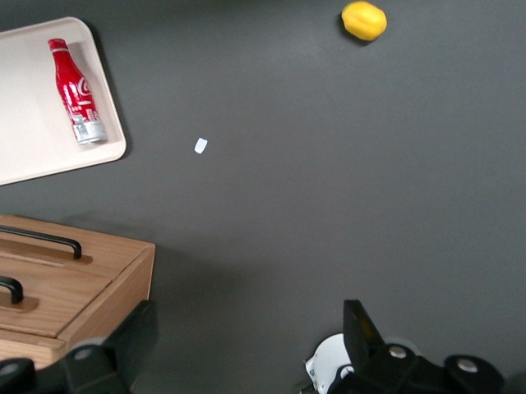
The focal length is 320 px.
Operator: How wide is the bottle seen at (71, 84) where the fingers would close on it? A rough figure will do. Don't use digits.
Robot: five centimetres
Operator: Give an estimate of the distance between the pale beige tray seen at (39, 147) and the bottle seen at (71, 84). A rough figure will do. Don't use digits.
Robot: sixteen centimetres
